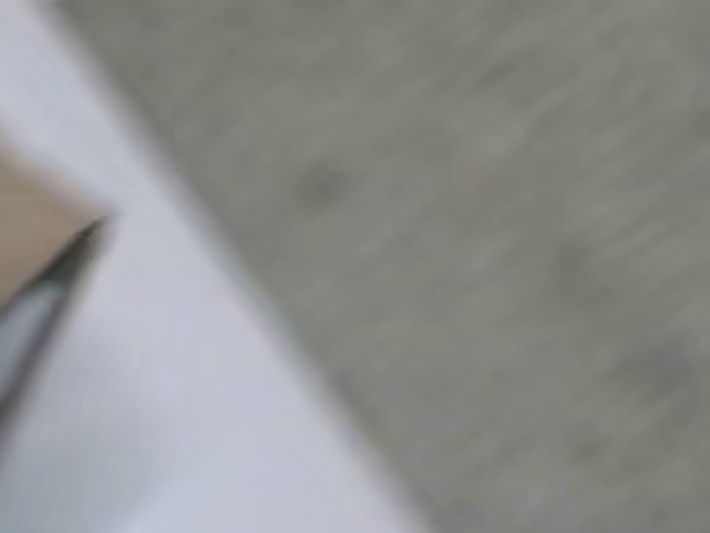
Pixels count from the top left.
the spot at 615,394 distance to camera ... 58.8cm.
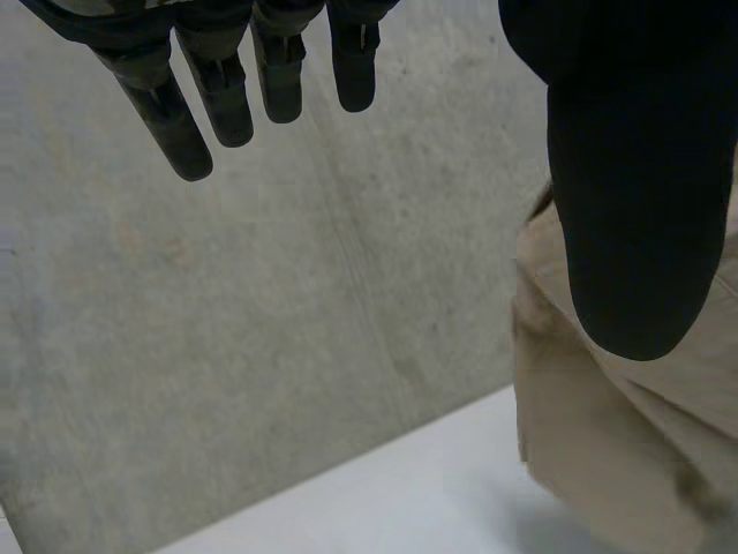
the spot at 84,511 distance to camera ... 63.6cm.
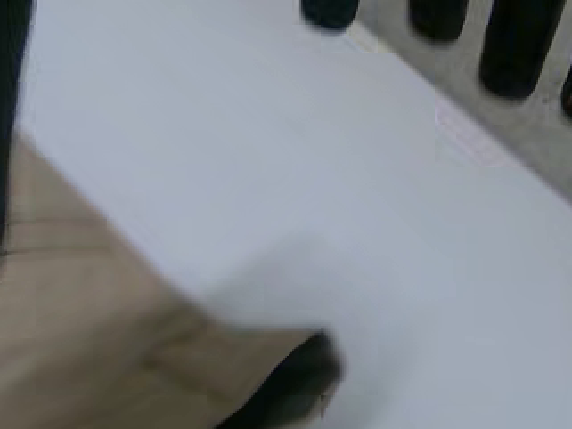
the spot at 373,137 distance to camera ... 58.4cm.
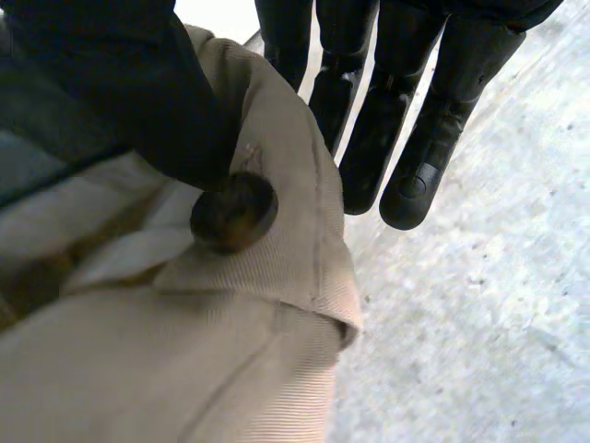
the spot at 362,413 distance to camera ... 56.6cm.
